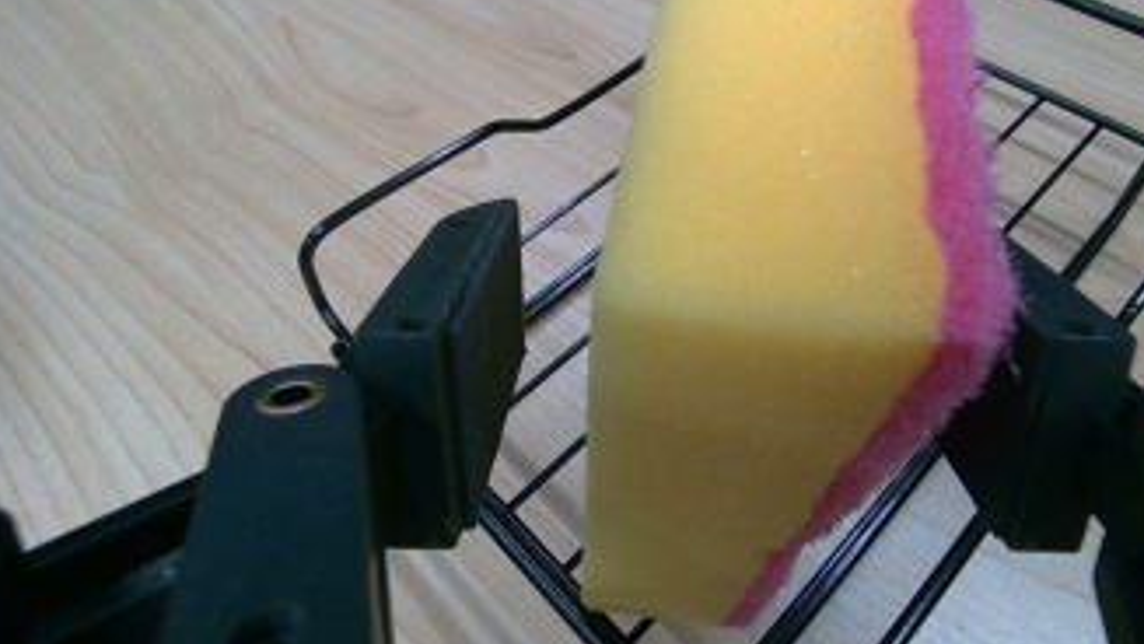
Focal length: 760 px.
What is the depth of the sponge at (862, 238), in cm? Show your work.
True size ≈ 2.7 cm
Edge pixels: (612, 223), (1003, 247)
Apparent size = √((1003 - 612)² + (247 - 223)²) = 392 px
Distance from the camera = focal length × true size / apparent size = 760 × 2.7 / 392 = 5.2 cm
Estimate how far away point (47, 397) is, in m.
0.22
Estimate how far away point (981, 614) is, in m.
0.17
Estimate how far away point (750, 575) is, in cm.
9.6
